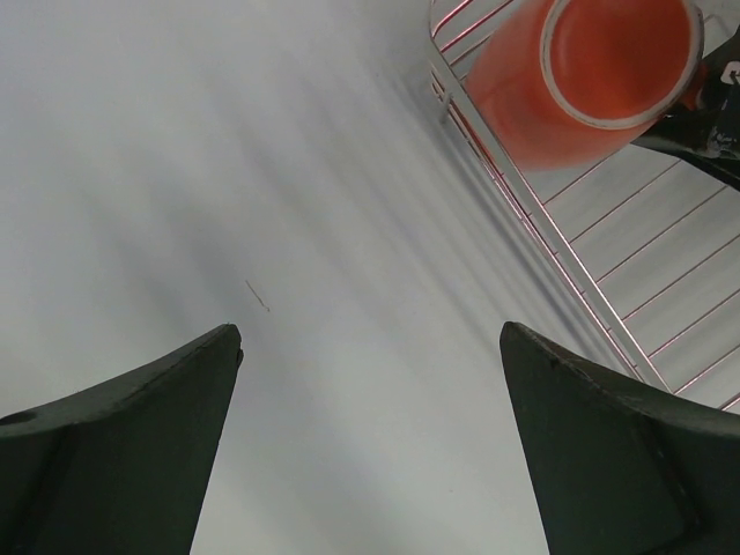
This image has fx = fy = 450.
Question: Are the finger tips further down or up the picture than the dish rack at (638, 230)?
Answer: down

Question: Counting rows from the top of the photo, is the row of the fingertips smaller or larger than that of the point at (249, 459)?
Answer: smaller

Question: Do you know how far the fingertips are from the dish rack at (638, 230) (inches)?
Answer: 9.2 inches

